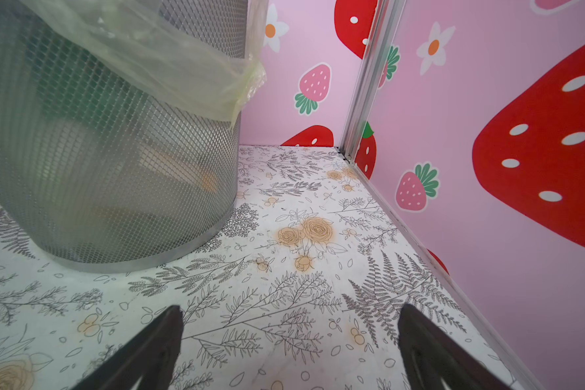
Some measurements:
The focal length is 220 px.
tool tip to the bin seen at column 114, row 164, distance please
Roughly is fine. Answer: 6 in
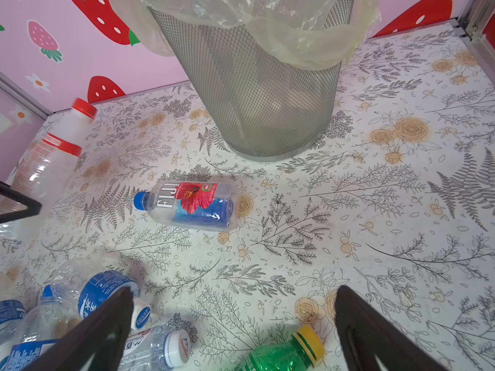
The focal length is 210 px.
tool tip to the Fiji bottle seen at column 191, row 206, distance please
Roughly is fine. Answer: 8 in
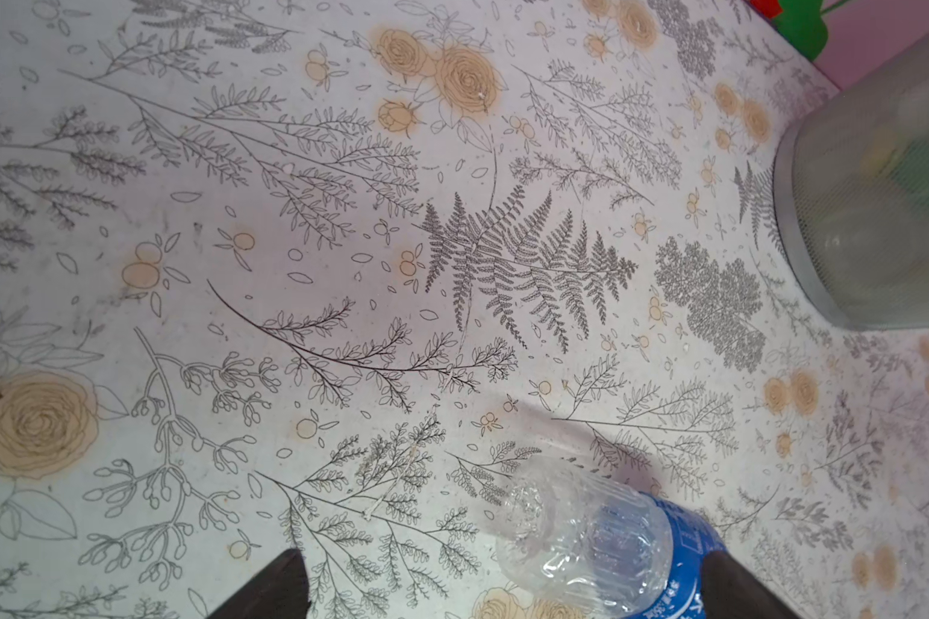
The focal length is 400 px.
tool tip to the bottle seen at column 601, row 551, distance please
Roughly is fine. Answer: 5 in
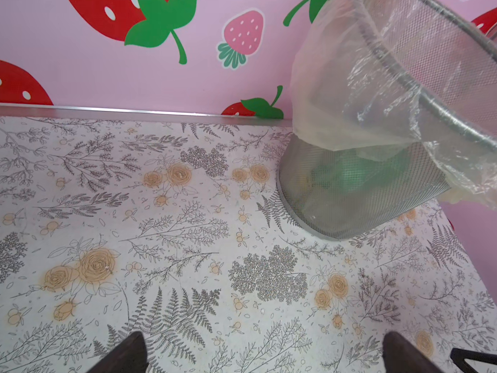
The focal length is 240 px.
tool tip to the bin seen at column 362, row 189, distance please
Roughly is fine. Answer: 11 in
